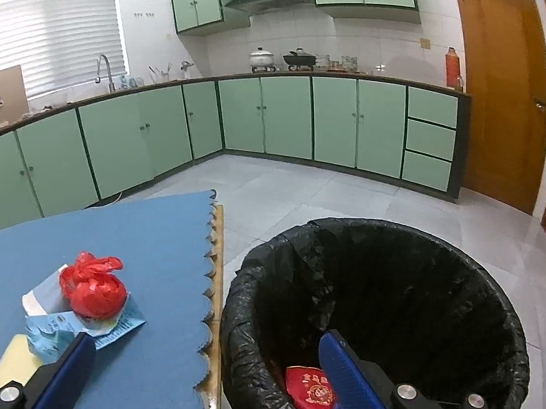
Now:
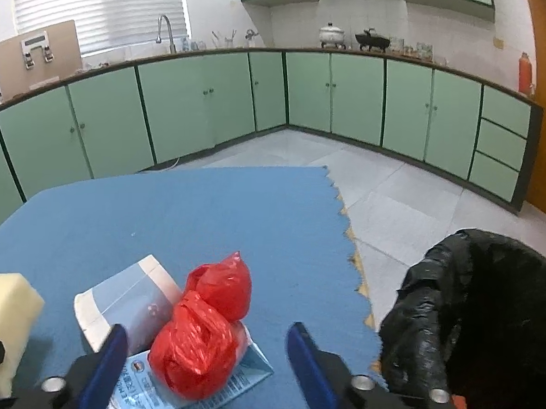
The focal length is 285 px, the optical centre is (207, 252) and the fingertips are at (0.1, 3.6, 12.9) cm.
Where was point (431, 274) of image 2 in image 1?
[257, 255]
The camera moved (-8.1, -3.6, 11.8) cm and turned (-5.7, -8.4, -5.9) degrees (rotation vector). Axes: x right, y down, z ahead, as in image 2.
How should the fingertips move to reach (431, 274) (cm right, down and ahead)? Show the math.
Same point in image 1: (257, 255)
Lens distortion: too large to triangulate
Depth by eye ≈ 17.3 cm
Right of the camera ≈ 17.7 cm
Down from the camera ≈ 1.7 cm
From the fingertips = (right, down, depth) - fingertips = (17.7, 1.7, 17.3) - (0.1, 3.6, 12.9) = (17.6, -1.9, 4.4) cm
Would the fingertips close on that exact spot? no
